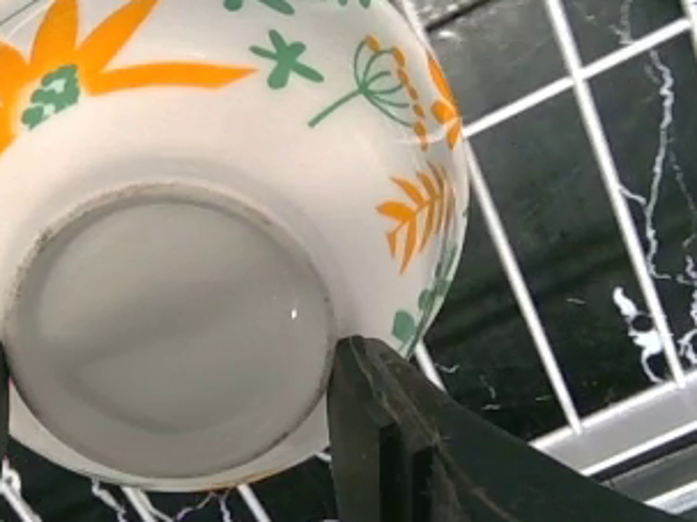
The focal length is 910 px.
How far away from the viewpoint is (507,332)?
269mm

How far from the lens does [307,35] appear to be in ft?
0.501

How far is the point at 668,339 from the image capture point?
0.911ft

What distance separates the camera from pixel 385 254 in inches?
6.12

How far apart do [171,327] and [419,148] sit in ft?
0.184

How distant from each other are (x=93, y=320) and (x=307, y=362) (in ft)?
0.114

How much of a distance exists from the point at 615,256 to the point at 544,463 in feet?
0.586

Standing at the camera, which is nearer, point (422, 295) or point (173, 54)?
point (173, 54)

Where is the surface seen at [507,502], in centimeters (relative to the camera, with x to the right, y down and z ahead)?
(1.4, 2.1, 8.1)

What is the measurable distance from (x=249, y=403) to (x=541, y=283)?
136 mm

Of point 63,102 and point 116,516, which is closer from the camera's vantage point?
point 63,102

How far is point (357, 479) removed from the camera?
0.418ft

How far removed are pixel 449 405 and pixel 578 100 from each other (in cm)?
15.1

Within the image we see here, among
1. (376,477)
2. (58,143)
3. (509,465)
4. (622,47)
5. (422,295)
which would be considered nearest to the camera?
(509,465)

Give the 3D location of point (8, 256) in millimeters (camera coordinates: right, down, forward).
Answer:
(-54, -1, 138)

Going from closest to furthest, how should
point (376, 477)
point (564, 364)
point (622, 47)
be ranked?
point (376, 477) < point (622, 47) < point (564, 364)

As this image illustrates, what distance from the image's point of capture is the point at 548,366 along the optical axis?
0.904 ft

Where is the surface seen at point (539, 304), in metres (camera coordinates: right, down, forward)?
(0.053, 0.012, 0.266)

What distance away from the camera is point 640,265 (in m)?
0.266

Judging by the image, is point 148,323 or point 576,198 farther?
point 576,198

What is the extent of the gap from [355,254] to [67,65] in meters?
0.055

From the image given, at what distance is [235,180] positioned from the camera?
0.453ft

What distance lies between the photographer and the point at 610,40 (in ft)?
0.778
